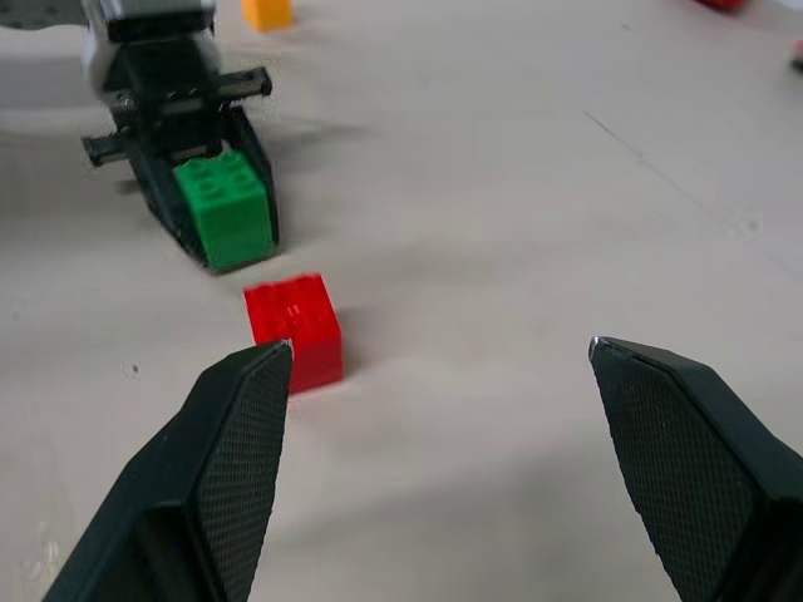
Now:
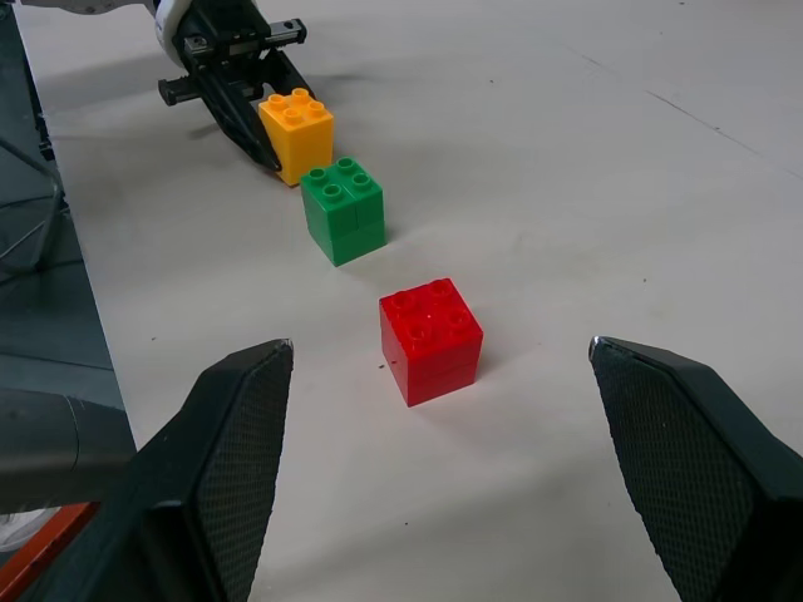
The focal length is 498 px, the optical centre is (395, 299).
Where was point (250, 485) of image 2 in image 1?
on the gripper
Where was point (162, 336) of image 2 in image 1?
[35, 310]
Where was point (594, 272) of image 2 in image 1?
[501, 279]
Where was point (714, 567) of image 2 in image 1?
on the gripper
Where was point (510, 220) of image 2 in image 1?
[426, 219]
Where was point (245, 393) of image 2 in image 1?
on the gripper
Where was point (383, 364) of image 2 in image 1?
hidden
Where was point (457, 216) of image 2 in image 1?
[373, 210]
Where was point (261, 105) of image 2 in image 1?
moved
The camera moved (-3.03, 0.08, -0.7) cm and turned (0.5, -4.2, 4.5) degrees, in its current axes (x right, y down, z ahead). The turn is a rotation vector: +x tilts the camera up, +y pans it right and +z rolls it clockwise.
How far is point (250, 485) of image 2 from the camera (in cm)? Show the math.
Match in image 1: it moves with the camera, so can't triangulate
Depth ~ 7.4 cm
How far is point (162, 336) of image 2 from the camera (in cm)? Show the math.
Match in image 1: (35, 310)
Lens distortion: small
With the camera's turn undone = (35, 310) rotated by (-0.5, 4.2, -4.5) degrees = (90, 339)
Shift in x = 90 - 162 = -72 px
Pixels from centre = 90 - 395 = -305 px
Depth = (focal length * move right - pixels from centre * move ahead) / shift = (498 * (-3.03) - (-305) * (-0.7)) / (-72) = (-1508.94 - 213.5) / (-72) = -1722.44 / (-72) = 23.9 cm
